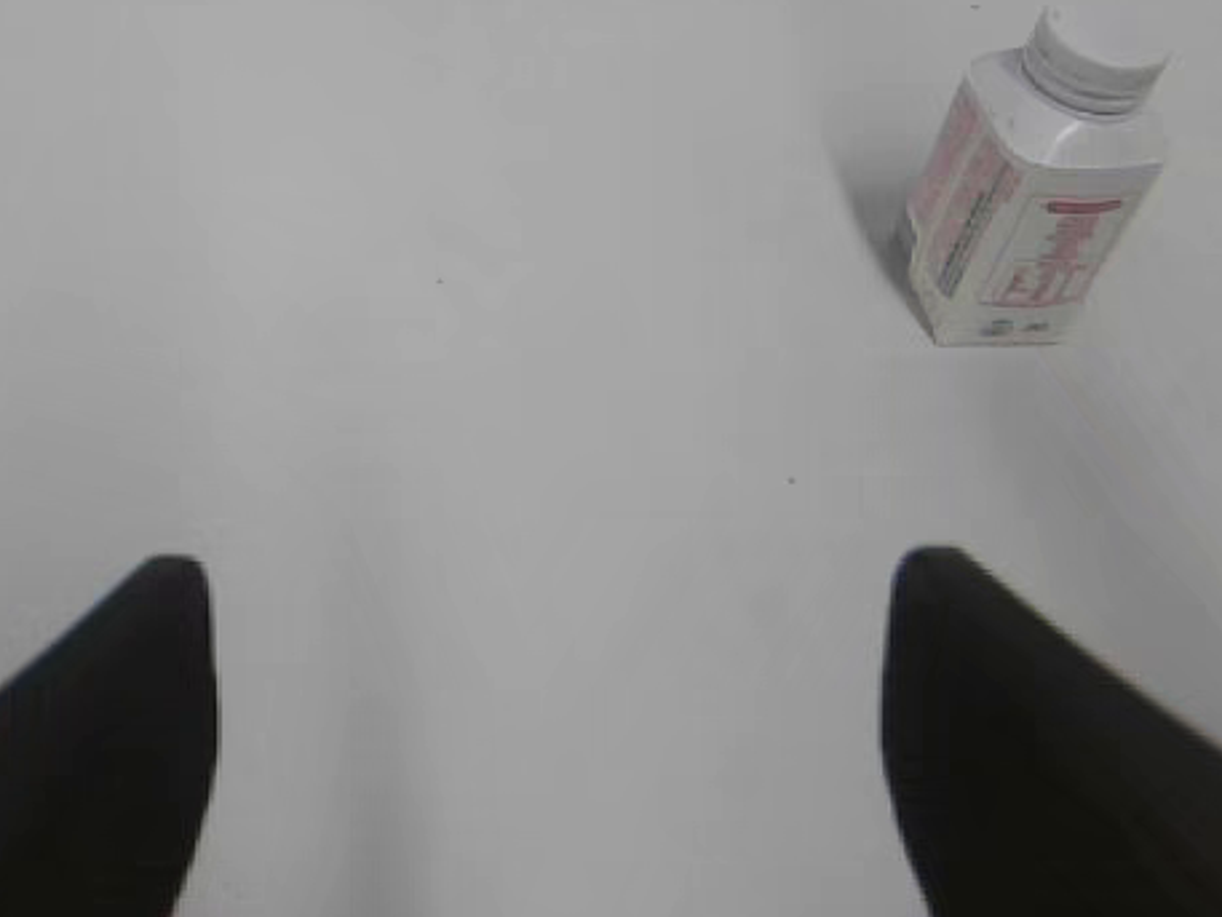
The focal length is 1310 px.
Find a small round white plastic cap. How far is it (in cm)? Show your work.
Pixel: (1094, 65)
Edge pixels: (1035, 31), (1148, 92)
Size in pixels = √((1148 − 1035)² + (92 − 31)²) = 128 px
Physical size ≈ 3.1 cm
Distance from the camera = focal length × physical size / size in pixels = 1310 × 3.1 / 128 = 31.7 cm
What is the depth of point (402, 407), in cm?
36.1
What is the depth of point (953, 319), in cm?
37.9
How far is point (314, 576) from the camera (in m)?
0.32
